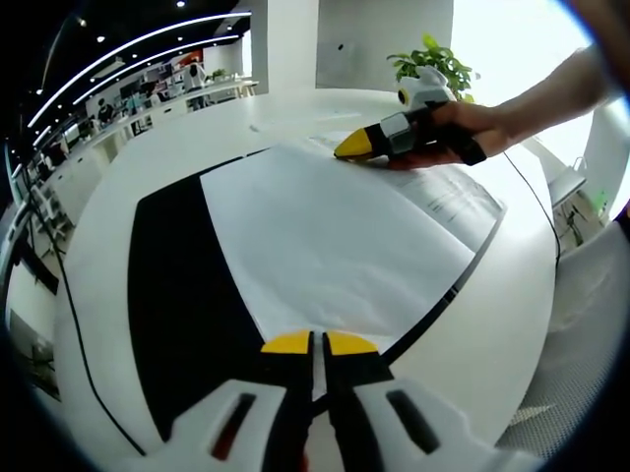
camera range to point (417, 353) (m):
0.112
camera proximity the blank page at pixel (335, 247) vs point (253, 130):
blank page at pixel (335, 247)
distance camera to point (254, 143) (m):
0.334
closest between point (404, 333) and point (160, 119):
point (404, 333)
point (273, 255) or point (206, 197) in front:
point (273, 255)
3D dist point (206, 197) to the blank page at pixel (335, 247) (m):
0.167
